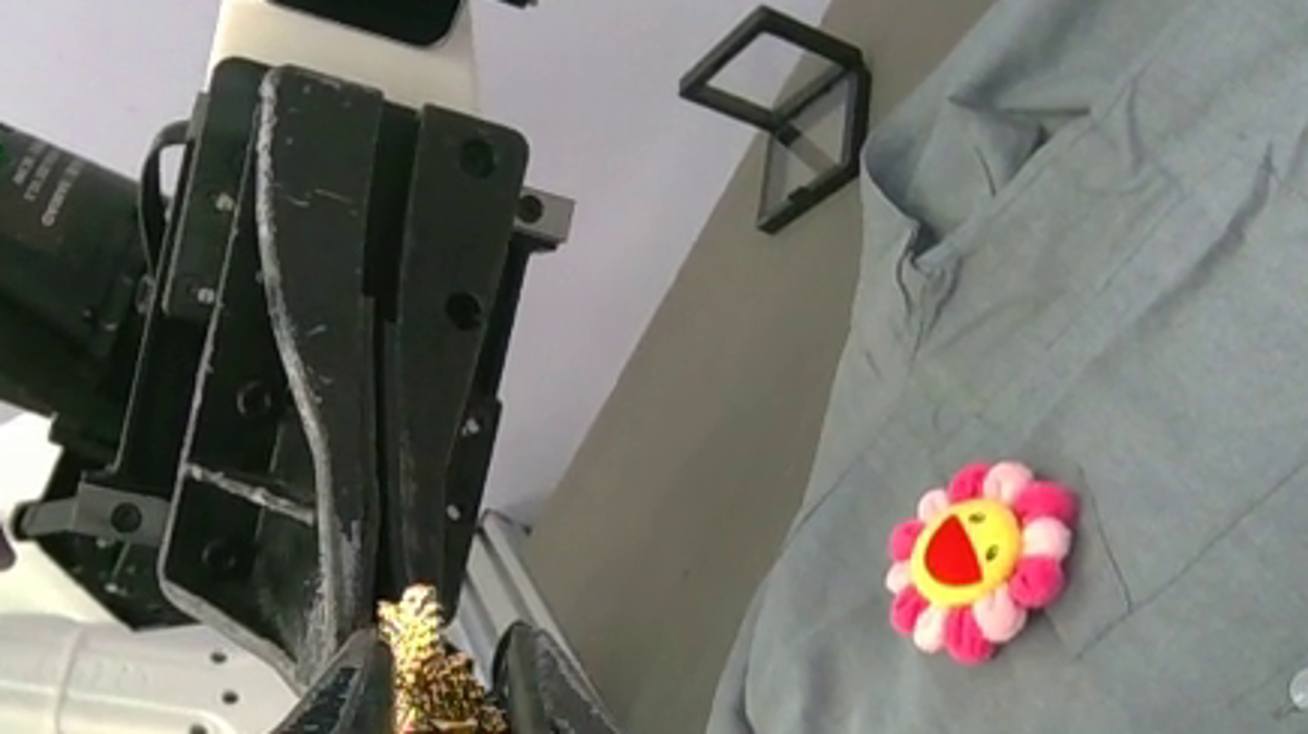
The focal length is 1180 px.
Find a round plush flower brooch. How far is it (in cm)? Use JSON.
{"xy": [981, 548], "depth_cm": 39.2}
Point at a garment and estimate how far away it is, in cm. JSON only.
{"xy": [1156, 272], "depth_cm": 38.9}
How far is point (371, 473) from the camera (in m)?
0.18
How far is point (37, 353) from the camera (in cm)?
29.1
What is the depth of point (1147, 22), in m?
0.43
